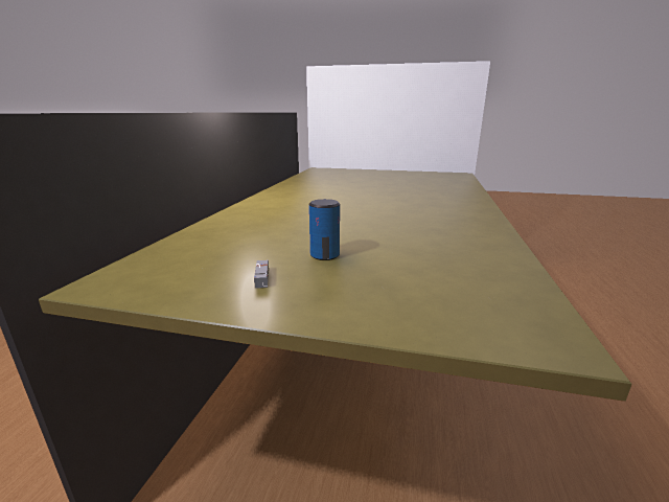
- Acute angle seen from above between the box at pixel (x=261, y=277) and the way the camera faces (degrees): 8
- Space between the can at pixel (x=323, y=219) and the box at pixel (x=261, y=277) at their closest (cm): 10.3
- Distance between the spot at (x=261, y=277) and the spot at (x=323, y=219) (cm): 18.2
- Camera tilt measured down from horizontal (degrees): 21
